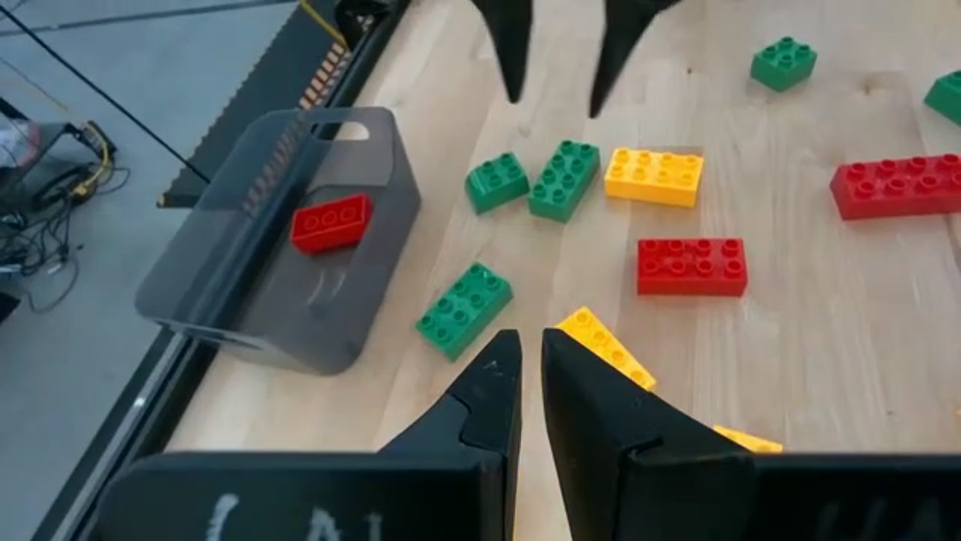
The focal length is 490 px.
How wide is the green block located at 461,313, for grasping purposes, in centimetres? The green block located at 461,313: about 3.4 cm.
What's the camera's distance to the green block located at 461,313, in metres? Approximately 0.322 m.
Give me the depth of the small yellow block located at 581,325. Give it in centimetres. I'd estimate 29.6 cm.
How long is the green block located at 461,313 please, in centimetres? Around 6.3 cm, longest side.
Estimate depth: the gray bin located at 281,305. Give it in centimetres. I'd estimate 39.1 cm.
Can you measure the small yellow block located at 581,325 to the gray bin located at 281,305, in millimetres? They're about 242 mm apart.
